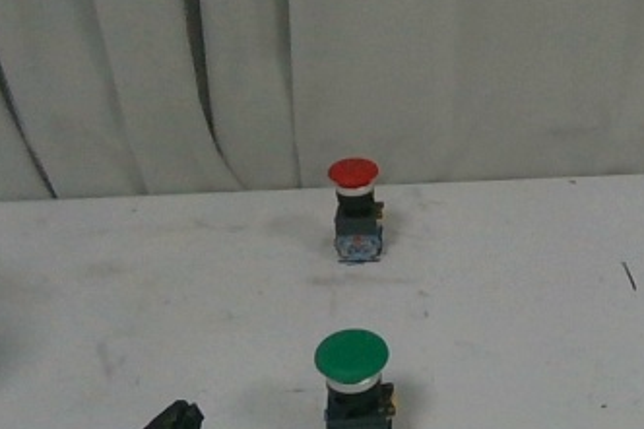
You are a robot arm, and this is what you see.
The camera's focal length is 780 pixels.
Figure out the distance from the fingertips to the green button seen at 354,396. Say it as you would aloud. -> thirty centimetres
